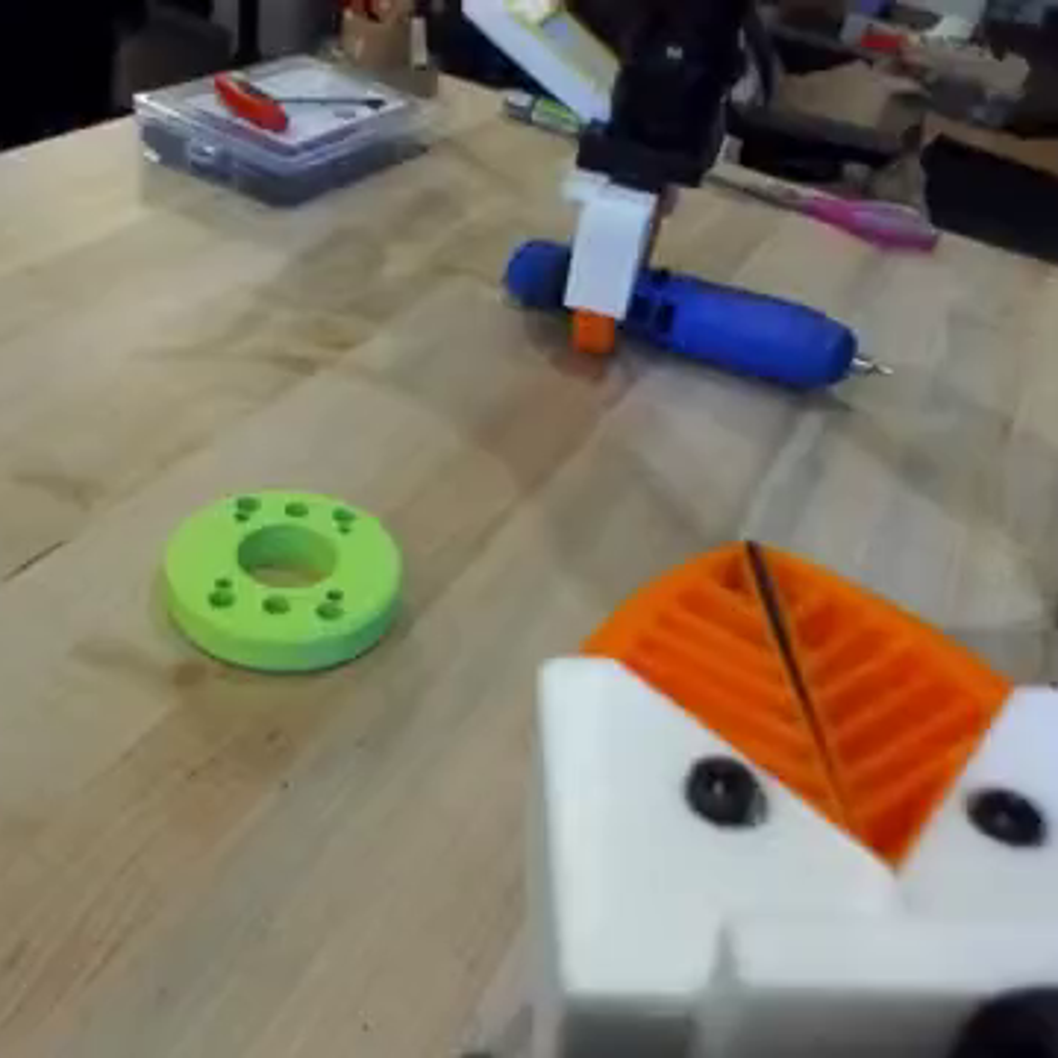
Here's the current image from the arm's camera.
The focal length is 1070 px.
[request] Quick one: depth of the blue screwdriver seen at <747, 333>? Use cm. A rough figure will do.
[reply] The depth is 59cm.
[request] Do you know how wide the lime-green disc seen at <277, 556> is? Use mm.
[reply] I'd say 83mm.
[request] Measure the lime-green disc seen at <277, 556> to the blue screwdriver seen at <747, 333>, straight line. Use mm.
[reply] Straight line: 311mm.
